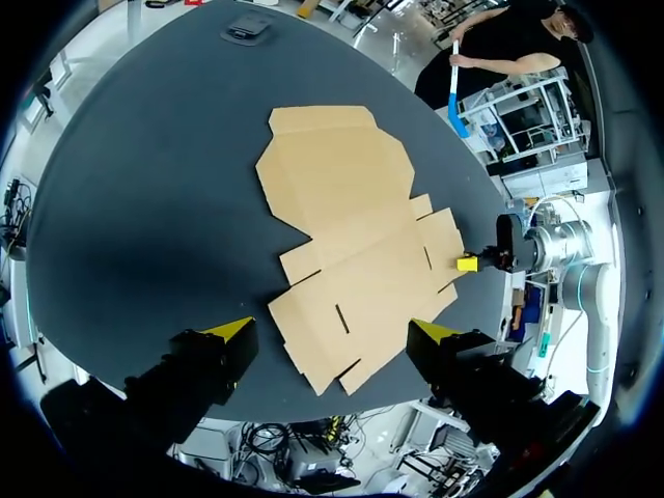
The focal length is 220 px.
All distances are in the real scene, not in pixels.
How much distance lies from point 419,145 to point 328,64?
243mm

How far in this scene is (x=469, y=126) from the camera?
2201 mm

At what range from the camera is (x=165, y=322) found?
0.17 metres

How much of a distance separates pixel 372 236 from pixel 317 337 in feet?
0.51

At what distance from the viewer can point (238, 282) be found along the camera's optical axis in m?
0.21

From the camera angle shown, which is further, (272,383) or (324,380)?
(324,380)

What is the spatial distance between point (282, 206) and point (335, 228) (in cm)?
7.2

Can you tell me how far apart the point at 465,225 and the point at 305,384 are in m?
0.47

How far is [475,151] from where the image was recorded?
2.39 m

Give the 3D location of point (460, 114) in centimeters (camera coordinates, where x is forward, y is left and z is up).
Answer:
(217.7, -167.1, 171.2)

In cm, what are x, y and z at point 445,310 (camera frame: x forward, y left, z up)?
(38.8, -22.6, -13.5)

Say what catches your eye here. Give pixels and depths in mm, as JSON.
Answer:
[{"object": "cardboard", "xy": [354, 239], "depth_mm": 286}]

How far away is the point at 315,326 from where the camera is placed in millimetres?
247

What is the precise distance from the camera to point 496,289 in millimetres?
567

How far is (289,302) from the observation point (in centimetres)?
23.5

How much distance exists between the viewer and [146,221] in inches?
6.43

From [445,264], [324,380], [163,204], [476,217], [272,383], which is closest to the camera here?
[163,204]
